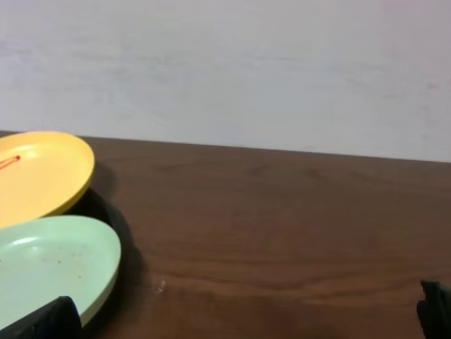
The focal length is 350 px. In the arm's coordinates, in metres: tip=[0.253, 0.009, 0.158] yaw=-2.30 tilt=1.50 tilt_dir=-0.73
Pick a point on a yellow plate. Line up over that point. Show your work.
Yellow plate: at (15, 181)
Spot straight below the gripper: below the picture
Error right in the picture: about -0.270 m
Error up in the picture: about 0.310 m
Picture right, in the arm's axes = (cos(yaw), sin(yaw)) = (cos(-2.30), sin(-2.30)) = (-0.666, -0.746)
Picture up, in the arm's axes = (-sin(yaw), cos(yaw)) = (0.746, -0.666)
Move = error right * picture right + error up * picture up = -0.270 * (-0.666, -0.746) + 0.310 * (0.746, -0.666) = (0.411, -0.005) m
New position = tip + move = (0.253, 0.009) + (0.411, -0.005) = (0.664, 0.004) m
Distance to move = sqrt(0.411^2 + (-0.005)^2) = 0.411 m
Lined up already (within 0.02 m)? 0.411 >= 0.02, so no
